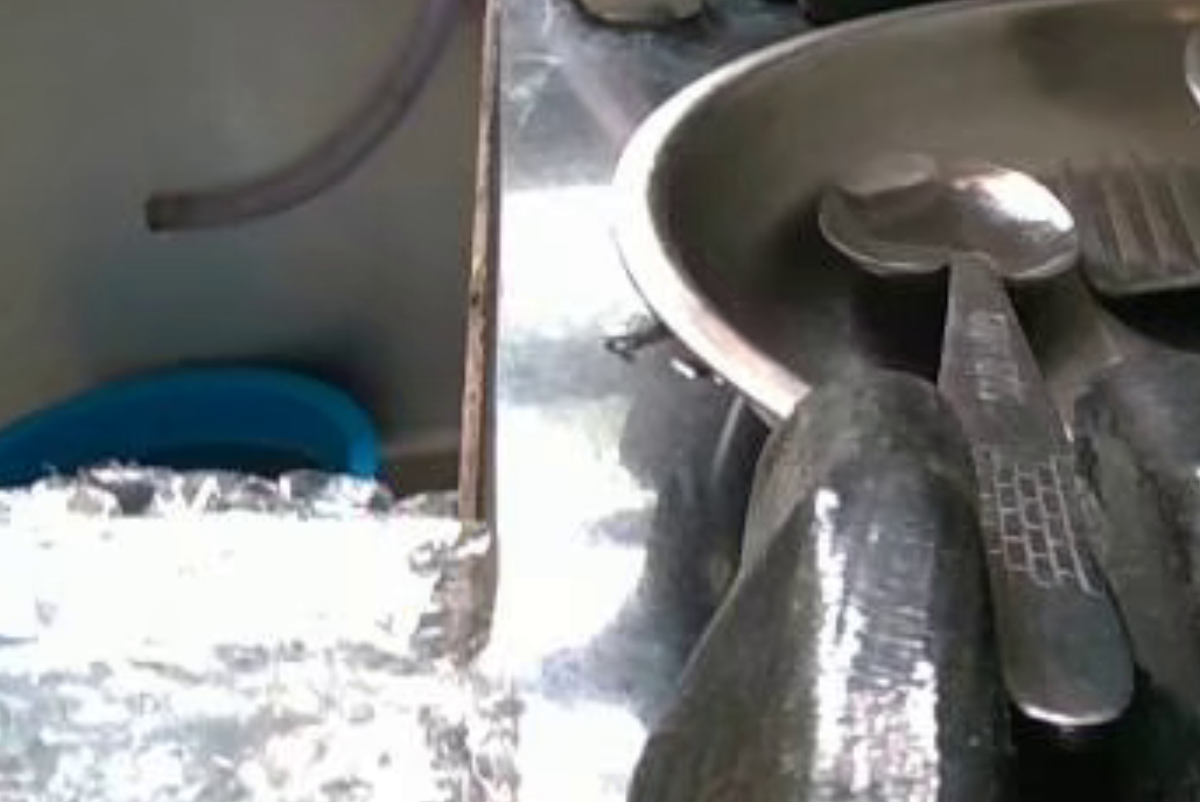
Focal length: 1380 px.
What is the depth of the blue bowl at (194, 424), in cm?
55.1
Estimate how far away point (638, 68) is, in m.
0.325
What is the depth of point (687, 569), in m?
0.159
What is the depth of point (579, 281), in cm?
22.3
